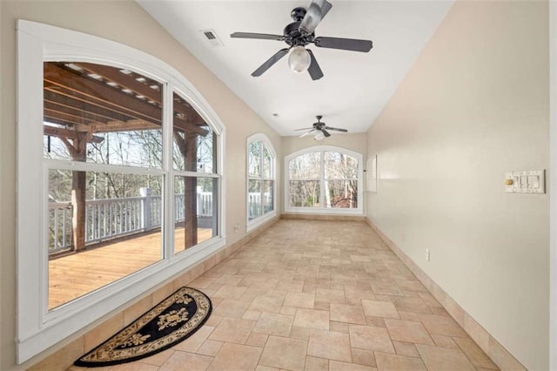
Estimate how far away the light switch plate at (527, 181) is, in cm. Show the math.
Endpoints: (504, 181), (545, 181)
Real span ~ 23.1 cm
Span in pixels = 545 - 504 = 41 px
Focal length ~ 230 px
Distance = focal length * real span / span in pixels = 230 * 23.1 / 41 = 129.6 cm
